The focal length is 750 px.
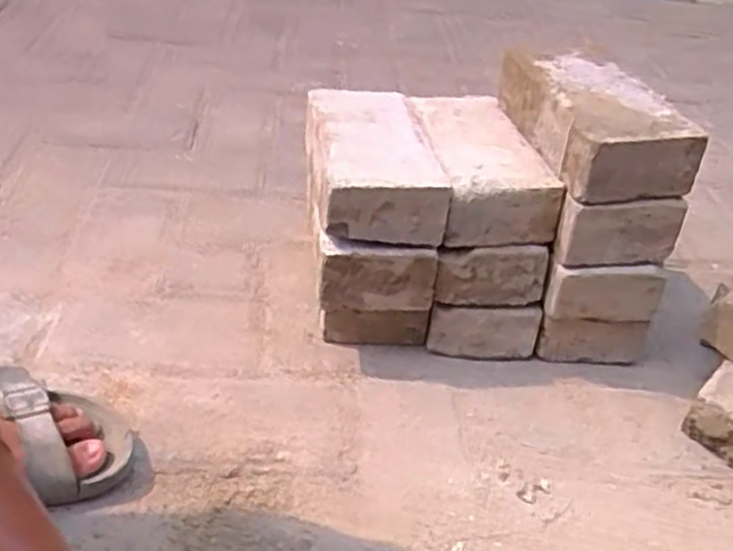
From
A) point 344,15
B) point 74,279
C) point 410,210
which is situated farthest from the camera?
point 344,15

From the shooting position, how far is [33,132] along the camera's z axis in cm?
102.2

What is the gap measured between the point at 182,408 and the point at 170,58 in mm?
816

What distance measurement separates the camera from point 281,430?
25.70 inches

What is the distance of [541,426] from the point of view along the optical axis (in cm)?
67.9

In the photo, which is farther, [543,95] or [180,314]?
[180,314]

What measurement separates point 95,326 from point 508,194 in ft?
1.355

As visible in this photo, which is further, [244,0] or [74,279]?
[244,0]

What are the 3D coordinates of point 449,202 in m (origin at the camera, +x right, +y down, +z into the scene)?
(0.070, -0.063, 0.640)

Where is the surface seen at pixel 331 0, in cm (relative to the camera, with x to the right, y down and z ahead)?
(-6.8, -54.2, 147.9)

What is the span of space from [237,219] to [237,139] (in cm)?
20.0

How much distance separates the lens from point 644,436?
0.684 meters

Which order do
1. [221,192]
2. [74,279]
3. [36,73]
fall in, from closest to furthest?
[74,279]
[221,192]
[36,73]

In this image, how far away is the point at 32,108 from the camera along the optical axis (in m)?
1.073

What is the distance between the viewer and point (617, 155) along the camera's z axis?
2.001 feet

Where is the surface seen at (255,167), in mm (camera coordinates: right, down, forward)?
(-146, -142, 989)

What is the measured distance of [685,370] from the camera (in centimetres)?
76.5

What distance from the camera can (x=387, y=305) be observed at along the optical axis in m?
0.684

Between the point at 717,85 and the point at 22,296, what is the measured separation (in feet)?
3.950

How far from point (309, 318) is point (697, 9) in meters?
1.412

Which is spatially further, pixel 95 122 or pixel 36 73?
pixel 36 73

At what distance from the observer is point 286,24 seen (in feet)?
4.482

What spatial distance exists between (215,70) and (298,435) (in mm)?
773
